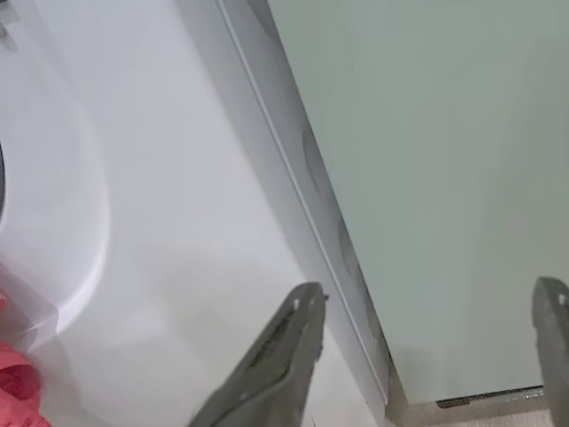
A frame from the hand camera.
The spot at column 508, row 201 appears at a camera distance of 30.3 cm.
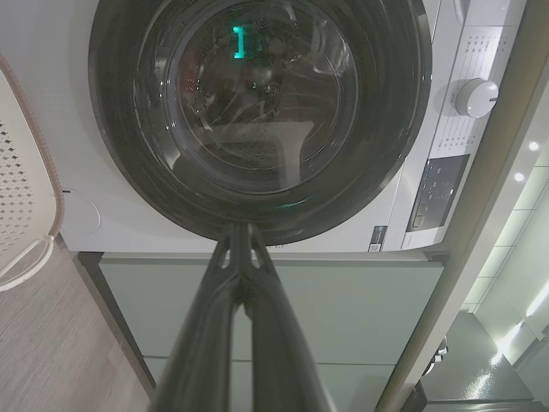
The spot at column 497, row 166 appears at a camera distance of 50.3 cm.
